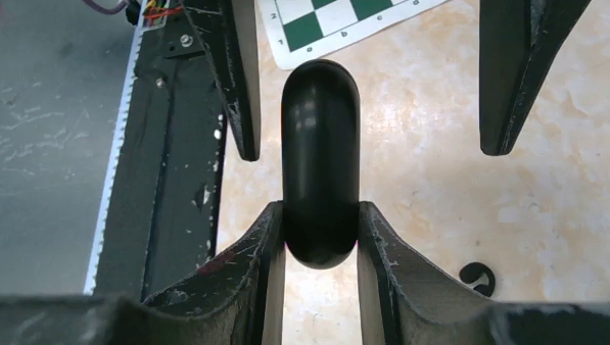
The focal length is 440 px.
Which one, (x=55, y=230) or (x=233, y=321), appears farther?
(x=55, y=230)

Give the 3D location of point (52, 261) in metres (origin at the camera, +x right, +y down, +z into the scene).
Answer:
(-0.247, 0.087, 0.454)

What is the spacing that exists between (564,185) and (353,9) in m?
0.254

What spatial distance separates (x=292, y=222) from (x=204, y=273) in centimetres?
4.5

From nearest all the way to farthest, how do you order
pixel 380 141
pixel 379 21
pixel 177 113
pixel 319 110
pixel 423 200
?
pixel 319 110 → pixel 423 200 → pixel 380 141 → pixel 379 21 → pixel 177 113

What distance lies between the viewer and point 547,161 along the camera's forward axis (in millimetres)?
324

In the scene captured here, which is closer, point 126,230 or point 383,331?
point 383,331

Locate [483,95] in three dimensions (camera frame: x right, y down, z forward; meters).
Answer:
(0.060, -0.026, 0.144)

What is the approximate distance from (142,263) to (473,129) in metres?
0.316

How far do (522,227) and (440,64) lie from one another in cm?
15.6

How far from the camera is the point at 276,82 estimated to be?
1.433 feet

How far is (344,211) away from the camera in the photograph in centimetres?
13.1

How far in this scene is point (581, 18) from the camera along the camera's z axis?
0.348 m

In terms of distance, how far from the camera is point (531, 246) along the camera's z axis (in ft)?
1.019

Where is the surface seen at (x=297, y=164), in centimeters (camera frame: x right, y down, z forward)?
(-0.2, -0.2, 12.9)

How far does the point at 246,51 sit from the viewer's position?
0.423ft

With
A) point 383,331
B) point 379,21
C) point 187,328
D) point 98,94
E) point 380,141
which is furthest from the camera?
point 98,94

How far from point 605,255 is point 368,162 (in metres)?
0.187

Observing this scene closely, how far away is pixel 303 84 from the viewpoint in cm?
12.9

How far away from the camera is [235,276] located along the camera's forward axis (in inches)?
3.44

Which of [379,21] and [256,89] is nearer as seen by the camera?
[256,89]

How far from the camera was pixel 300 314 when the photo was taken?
35.5 cm

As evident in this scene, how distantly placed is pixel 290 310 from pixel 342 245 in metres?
0.243
